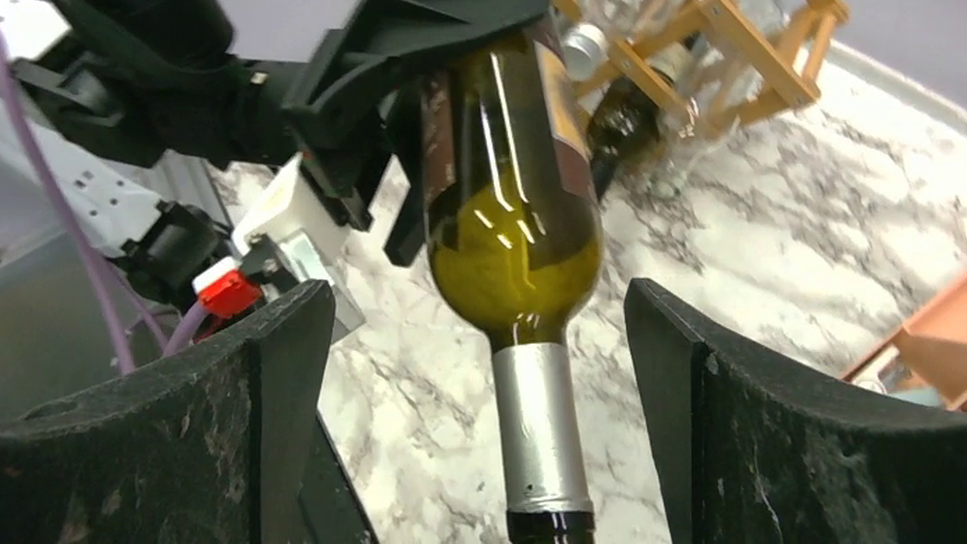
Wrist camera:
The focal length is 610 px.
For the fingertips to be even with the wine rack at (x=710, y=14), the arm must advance 14 inches.
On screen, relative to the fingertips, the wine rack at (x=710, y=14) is higher.
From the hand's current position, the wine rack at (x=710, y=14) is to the right.
